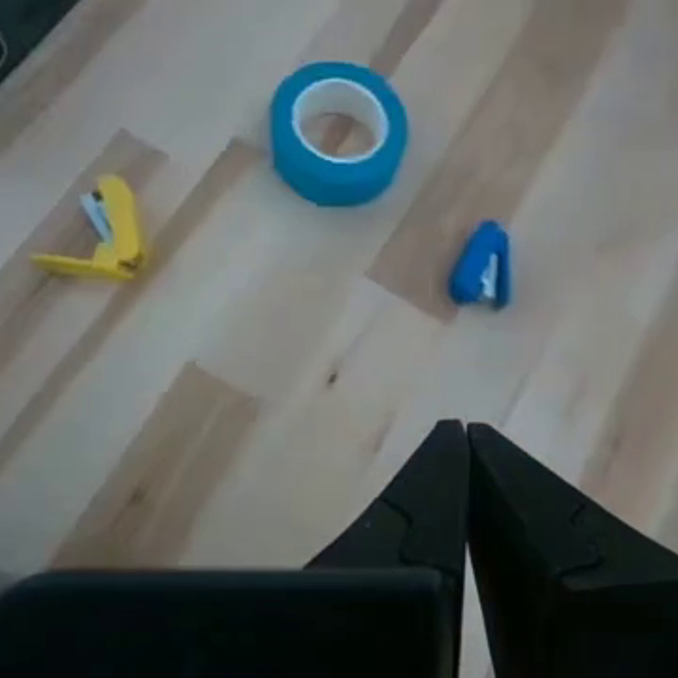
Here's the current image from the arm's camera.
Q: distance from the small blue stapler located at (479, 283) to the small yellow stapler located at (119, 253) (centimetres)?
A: 15.4 cm
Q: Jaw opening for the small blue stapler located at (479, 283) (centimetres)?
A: 2.6 cm
